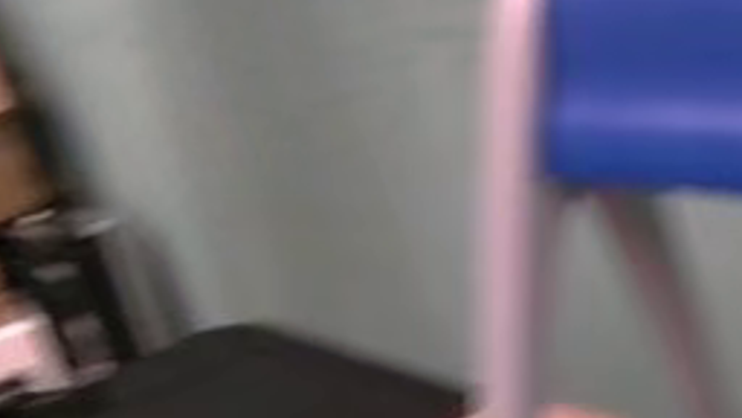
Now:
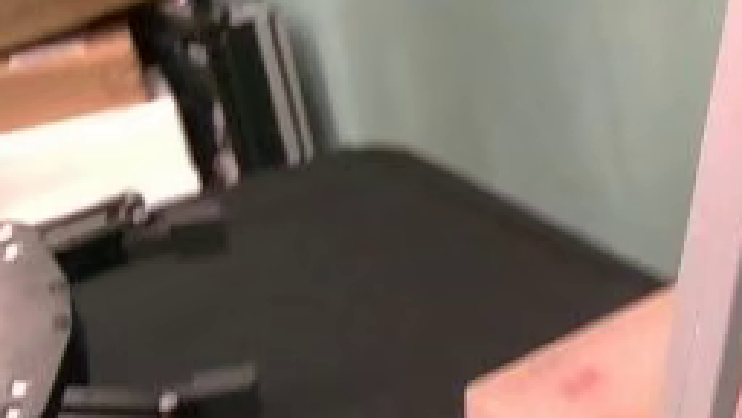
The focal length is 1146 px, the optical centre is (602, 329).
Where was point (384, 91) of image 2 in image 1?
[240, 278]
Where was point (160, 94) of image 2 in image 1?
[27, 312]
